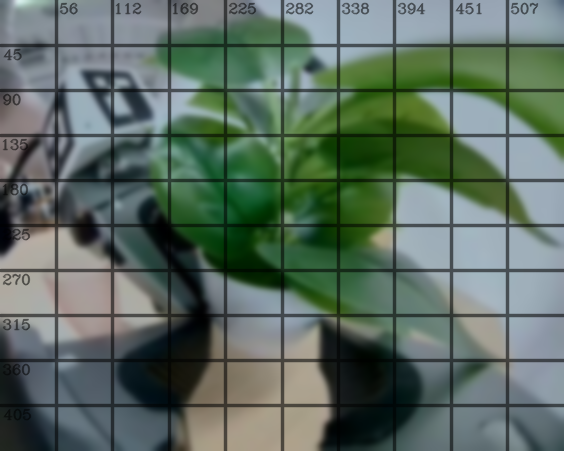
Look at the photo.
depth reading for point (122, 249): 6 centimetres
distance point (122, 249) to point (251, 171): 8 centimetres
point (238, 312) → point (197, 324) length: 2 centimetres
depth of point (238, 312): 7 centimetres
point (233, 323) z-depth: 8 centimetres
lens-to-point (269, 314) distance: 7 centimetres
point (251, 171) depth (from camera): 7 centimetres
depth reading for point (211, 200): 7 centimetres
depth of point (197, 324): 7 centimetres
